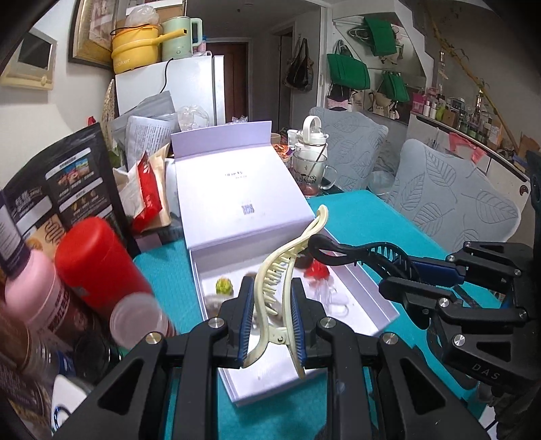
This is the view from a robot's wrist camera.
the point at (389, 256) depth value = 12 cm
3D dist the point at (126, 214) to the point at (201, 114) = 48 cm
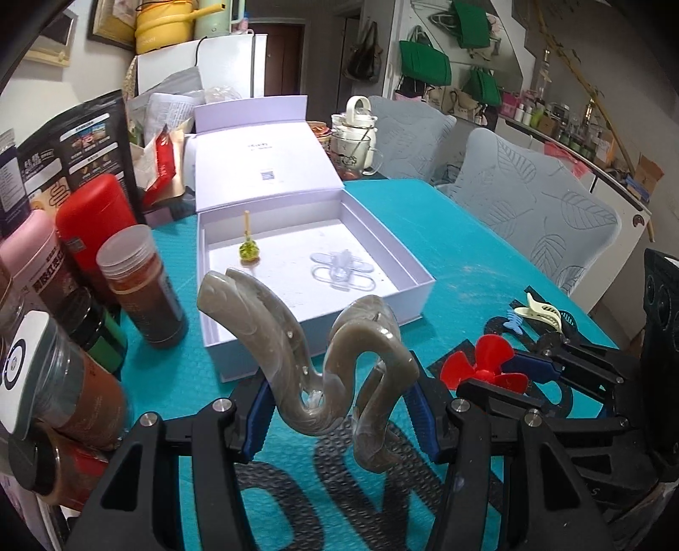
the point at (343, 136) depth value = 52 cm
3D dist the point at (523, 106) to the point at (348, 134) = 150 cm
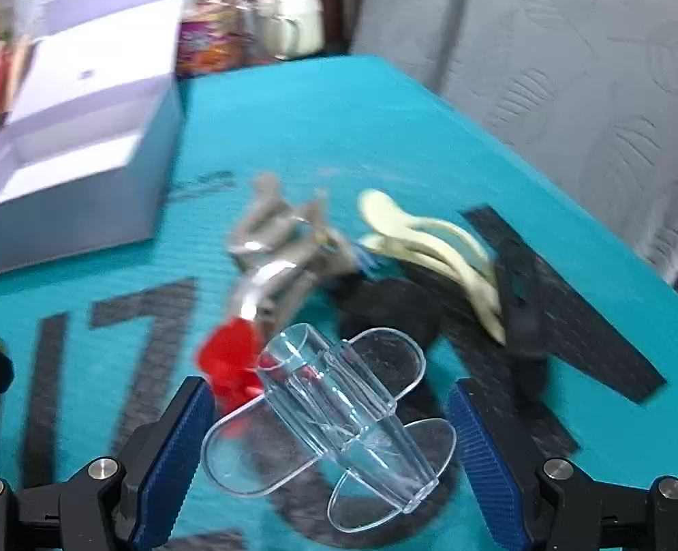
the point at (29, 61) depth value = 43 cm
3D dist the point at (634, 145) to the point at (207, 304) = 39 cm
